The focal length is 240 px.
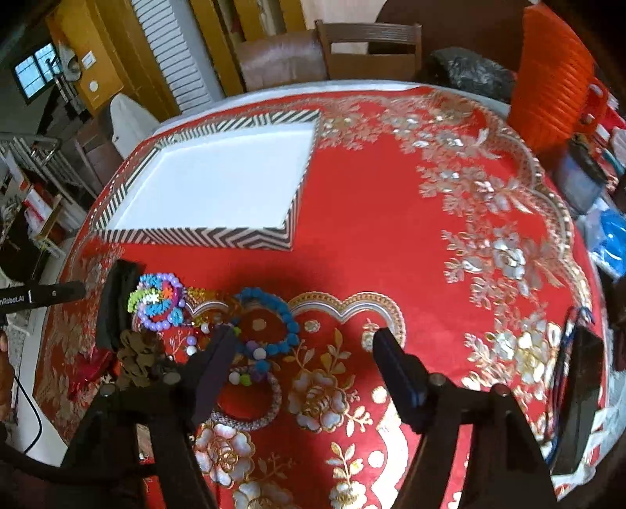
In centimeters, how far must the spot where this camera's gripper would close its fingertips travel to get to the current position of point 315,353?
5.6

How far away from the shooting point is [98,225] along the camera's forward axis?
27.5 centimetres

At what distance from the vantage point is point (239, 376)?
0.161 m

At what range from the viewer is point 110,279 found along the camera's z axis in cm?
20.6

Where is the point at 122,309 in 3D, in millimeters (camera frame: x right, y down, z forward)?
(-197, 45, 206)

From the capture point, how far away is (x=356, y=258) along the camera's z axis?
0.688ft

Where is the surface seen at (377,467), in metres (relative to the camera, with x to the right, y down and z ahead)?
(0.055, 0.145, 0.122)

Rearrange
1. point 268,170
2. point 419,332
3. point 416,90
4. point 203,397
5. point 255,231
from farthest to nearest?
point 416,90, point 268,170, point 255,231, point 419,332, point 203,397

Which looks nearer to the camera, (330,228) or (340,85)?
(330,228)

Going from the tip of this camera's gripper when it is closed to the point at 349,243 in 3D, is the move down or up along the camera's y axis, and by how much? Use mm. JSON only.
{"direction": "up", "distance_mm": 59}

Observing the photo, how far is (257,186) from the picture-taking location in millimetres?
278

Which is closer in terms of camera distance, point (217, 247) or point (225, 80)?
point (217, 247)

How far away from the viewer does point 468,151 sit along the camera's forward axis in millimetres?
263

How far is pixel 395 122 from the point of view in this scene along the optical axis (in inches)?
12.44

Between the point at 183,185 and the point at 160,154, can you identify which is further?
the point at 160,154

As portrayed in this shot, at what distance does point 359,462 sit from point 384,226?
0.207 m

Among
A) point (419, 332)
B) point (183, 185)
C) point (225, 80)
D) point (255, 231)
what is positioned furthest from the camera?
point (225, 80)

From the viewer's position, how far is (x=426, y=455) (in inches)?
1.65

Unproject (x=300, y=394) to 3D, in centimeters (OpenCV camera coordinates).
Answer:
(-0.1, 9.5, 16.2)

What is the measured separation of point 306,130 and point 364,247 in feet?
0.747

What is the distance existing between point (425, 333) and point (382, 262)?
0.073 metres

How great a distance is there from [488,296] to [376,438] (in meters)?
0.154

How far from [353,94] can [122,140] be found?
0.963 m

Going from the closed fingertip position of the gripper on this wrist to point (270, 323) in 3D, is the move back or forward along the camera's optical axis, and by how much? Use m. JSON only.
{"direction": "forward", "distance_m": 0.064}

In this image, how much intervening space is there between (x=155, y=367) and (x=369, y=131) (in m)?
0.399

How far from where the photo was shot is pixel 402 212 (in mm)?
226

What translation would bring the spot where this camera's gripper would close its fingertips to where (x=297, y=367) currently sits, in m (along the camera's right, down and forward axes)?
(-0.004, 0.040, 0.043)
